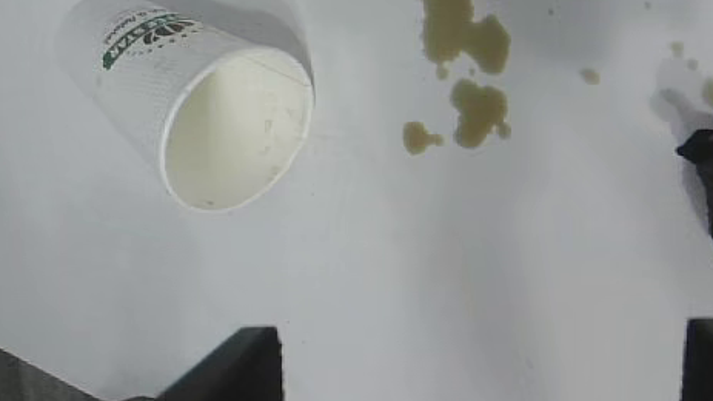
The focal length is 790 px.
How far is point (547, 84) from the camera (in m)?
0.337
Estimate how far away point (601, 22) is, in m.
0.320
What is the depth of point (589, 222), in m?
0.343
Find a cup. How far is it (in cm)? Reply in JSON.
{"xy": [213, 107], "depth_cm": 42.6}
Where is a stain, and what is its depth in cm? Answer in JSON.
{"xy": [481, 104], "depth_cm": 35.3}
